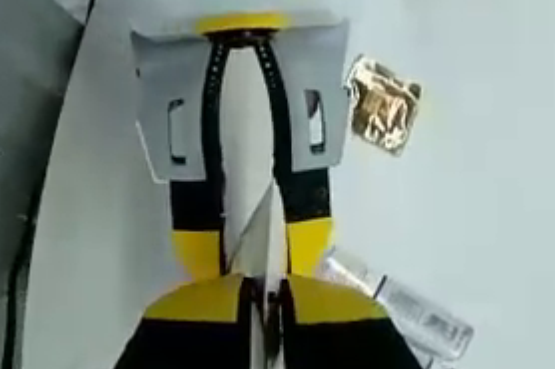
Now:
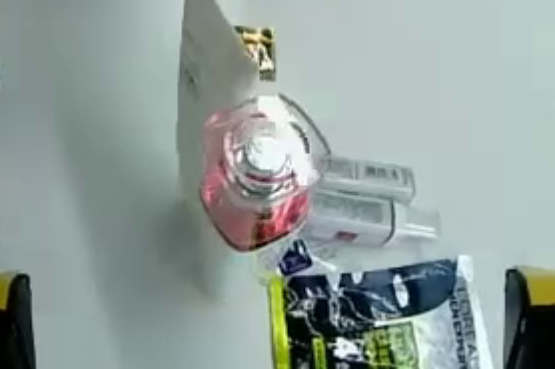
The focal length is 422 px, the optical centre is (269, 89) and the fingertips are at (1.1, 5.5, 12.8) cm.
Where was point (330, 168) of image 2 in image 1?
[396, 301]
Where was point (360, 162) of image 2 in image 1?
[429, 305]
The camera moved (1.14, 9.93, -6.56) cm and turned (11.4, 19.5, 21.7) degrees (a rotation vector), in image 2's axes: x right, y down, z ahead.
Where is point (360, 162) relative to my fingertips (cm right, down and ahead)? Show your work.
In image 1: (429, 305)
Lens distortion: too large to triangulate
Depth by eye: about 30.2 cm
Right of the camera: about 6.6 cm
Down from the camera: about 5.4 cm
From the fingertips = (right, down, depth) - fingertips = (6.6, 5.4, 30.2) - (1.1, 5.5, 12.8) = (5.5, -0.1, 17.4) cm
Is that point where the fingertips would close? no
